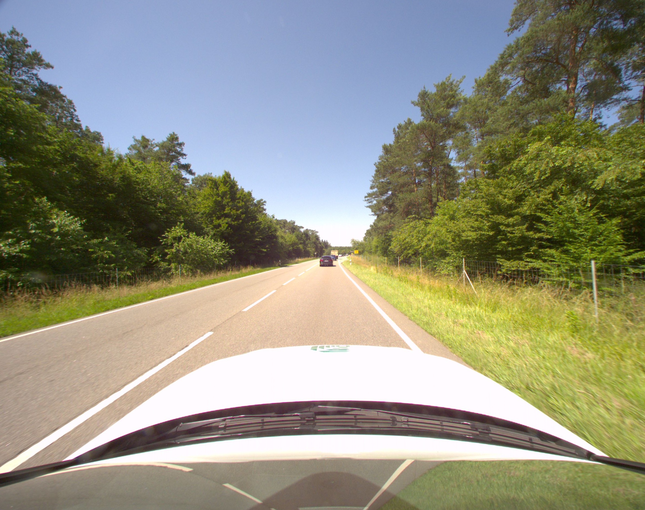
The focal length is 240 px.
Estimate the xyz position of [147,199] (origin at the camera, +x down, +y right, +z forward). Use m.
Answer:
(-4.90, -16.34, 22.01)

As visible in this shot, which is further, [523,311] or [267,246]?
[267,246]

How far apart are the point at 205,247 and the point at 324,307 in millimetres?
18677

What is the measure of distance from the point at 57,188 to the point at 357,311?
20.6m

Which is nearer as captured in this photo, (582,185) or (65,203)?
(582,185)

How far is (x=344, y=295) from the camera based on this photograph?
29.6ft

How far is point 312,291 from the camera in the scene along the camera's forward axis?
1018cm

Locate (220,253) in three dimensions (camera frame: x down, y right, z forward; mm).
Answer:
(8, -10068, 22822)

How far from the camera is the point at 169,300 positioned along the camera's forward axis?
28.4 ft

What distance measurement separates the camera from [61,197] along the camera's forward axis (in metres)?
14.4

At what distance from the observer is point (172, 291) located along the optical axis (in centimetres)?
1063

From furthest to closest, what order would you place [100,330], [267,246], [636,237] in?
[267,246] → [636,237] → [100,330]

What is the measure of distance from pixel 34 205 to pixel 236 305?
47.8 ft

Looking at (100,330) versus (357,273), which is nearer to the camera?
(100,330)

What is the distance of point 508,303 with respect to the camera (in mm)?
5608

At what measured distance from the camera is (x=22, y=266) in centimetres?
1112

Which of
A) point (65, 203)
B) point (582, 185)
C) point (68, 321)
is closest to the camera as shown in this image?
point (68, 321)

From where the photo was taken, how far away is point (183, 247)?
64.2ft

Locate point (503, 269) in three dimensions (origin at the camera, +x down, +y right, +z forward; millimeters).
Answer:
(799, 9139, 12504)

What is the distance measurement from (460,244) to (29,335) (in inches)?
759

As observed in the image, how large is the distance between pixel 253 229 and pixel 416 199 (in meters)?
20.9

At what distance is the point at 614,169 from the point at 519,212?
329cm

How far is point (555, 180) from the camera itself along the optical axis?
11000 millimetres
